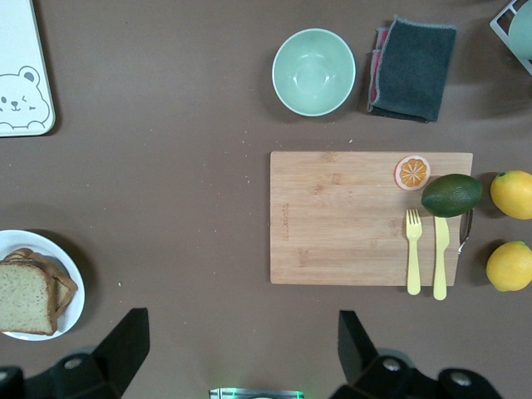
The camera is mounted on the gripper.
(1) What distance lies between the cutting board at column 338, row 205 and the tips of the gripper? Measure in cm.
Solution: About 40.7 cm.
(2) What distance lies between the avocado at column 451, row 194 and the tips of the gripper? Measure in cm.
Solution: About 42.5 cm.
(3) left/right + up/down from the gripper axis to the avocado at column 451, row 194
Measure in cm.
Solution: Right 28.6 cm / up 3.2 cm.
